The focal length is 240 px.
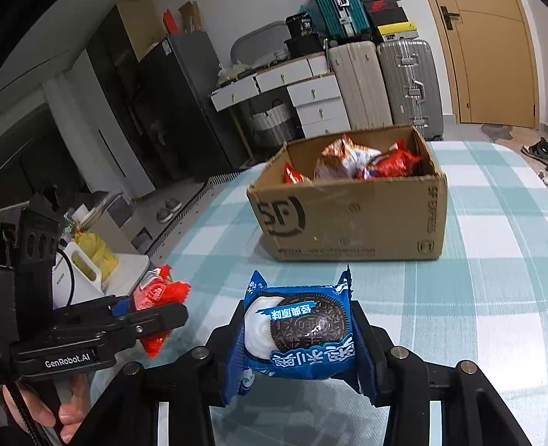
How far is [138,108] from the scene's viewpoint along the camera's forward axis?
82.26 inches

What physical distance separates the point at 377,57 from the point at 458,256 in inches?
58.78

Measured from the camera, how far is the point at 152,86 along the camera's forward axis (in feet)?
5.877

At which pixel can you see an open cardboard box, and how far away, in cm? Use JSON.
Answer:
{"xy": [350, 216], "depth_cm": 22.0}

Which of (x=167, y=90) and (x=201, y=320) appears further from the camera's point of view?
(x=167, y=90)

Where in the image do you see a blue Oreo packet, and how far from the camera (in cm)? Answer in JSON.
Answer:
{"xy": [299, 334], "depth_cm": 8.8}

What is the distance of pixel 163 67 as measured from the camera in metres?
1.606

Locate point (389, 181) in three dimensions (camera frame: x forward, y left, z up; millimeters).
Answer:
(183, -95, 36)

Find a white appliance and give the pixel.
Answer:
(79,275)

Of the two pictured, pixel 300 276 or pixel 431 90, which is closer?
pixel 300 276

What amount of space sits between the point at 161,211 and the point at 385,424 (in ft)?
7.109

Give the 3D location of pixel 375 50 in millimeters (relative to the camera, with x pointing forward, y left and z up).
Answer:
(1117, -577, 1092)

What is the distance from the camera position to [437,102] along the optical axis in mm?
1133

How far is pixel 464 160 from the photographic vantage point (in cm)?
33.3

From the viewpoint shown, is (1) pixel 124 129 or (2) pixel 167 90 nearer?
(2) pixel 167 90

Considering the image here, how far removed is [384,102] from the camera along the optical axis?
1313 millimetres

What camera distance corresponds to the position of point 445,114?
1522mm

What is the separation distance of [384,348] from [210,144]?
2.174 m

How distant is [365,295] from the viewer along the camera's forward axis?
0.219 m

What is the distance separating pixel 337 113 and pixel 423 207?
61.13 inches
